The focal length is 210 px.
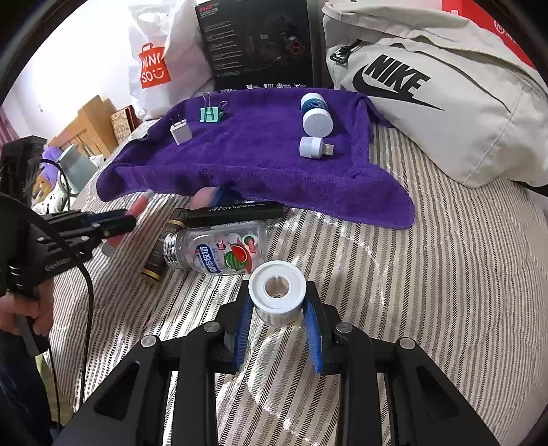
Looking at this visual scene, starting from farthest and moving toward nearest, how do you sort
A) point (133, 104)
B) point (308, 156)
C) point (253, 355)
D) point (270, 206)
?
point (133, 104)
point (308, 156)
point (270, 206)
point (253, 355)

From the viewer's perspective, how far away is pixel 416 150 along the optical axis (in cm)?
21.6

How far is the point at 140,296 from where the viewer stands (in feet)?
0.520

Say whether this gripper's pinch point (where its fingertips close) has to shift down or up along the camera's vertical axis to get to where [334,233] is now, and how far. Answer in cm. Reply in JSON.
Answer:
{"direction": "up", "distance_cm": 3.6}

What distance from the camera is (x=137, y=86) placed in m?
0.316

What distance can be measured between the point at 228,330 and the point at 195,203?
0.146m

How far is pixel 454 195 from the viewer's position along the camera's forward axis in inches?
6.80

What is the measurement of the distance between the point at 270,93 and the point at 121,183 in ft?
0.871

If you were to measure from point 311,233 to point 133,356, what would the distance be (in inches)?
5.89

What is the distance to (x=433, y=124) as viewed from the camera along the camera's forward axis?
16.5 cm

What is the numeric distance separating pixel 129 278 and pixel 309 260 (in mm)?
175

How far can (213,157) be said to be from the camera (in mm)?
243

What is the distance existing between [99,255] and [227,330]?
0.241 m

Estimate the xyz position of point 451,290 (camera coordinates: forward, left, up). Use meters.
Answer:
(0.124, -0.141, -0.047)

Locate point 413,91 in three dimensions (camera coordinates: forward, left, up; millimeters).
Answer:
(163, -154, 163)

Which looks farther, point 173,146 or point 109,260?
point 173,146

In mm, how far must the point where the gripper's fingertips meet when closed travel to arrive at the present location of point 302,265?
35

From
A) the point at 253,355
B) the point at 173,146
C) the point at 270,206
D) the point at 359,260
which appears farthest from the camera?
the point at 173,146

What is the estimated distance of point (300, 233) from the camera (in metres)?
0.173

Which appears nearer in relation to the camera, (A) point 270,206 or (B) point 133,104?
(A) point 270,206

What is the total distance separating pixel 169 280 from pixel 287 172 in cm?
13.6

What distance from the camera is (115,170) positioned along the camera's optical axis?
8.83 inches

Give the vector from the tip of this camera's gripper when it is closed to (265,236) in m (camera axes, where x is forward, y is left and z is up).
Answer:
(0.034, 0.011, 0.034)

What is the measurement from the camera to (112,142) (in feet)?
2.119

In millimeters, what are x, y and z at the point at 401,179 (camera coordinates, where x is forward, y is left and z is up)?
(193, -131, 57)

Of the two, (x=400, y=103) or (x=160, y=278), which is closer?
(x=160, y=278)

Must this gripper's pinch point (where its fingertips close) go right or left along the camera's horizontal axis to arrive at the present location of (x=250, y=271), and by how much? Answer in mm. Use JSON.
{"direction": "left", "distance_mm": 22}
